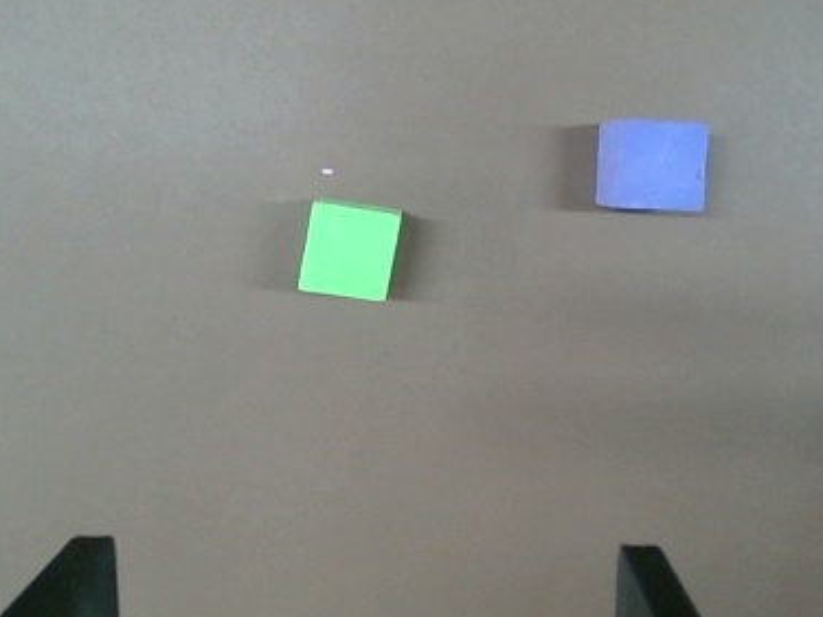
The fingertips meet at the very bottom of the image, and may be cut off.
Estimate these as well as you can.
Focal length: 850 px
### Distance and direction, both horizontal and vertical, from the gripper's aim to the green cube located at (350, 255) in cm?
left: 3.8 centimeters; up: 3.4 centimeters

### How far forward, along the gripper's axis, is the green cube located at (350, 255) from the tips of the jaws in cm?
40.9 centimeters

